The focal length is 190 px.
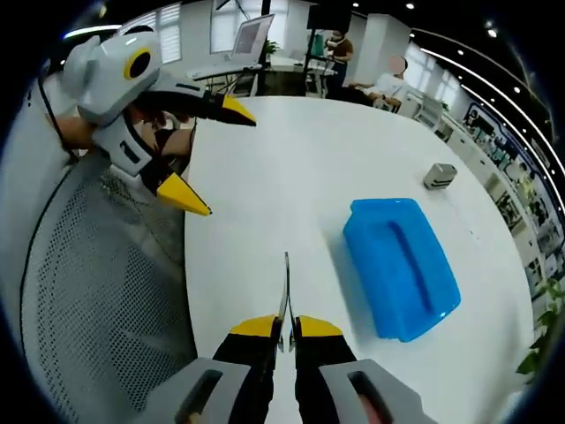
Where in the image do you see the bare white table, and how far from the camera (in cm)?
(265, 177), 29.4 cm

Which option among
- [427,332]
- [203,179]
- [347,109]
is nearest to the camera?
[427,332]

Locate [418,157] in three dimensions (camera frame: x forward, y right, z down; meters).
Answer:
(0.440, 0.413, -0.208)

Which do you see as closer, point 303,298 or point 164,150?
point 303,298

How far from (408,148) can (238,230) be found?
0.557 m

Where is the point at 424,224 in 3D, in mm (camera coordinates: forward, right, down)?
(209, 195, 0)

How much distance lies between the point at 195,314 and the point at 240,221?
0.428ft

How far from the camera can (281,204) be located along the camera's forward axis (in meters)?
0.264

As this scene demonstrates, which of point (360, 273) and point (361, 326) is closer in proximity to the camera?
point (361, 326)

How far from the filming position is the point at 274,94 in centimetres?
192.9

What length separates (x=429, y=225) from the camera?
0.666 ft

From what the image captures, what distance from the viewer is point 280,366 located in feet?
0.484

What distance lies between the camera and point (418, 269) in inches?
8.45

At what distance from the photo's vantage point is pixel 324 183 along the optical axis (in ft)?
0.989

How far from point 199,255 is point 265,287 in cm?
8.7

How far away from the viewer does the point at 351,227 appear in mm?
222

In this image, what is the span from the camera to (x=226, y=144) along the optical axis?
0.344 meters

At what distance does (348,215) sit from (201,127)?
15.69 inches
